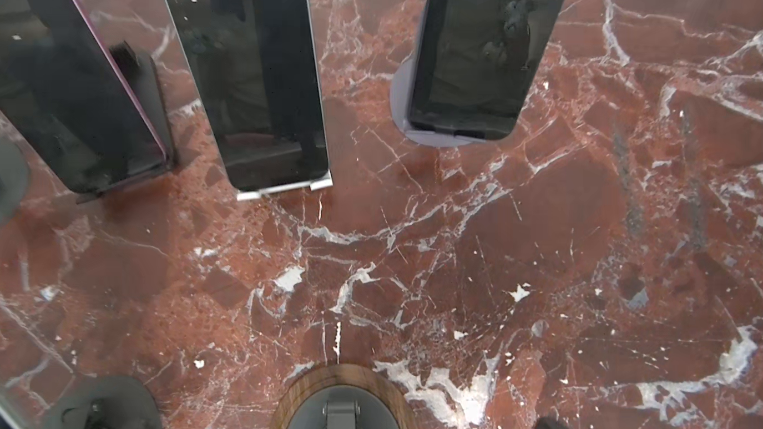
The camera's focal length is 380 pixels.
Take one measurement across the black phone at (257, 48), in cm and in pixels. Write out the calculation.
Physical size ~ 6.9 cm
Edge pixels: (187, 59), (312, 41)
Apparent size = sqrt((312 - 187)**2 + (59 - 41)**2) = 126 px
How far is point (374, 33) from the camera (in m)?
0.334
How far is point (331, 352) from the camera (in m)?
0.248
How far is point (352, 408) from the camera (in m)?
0.214
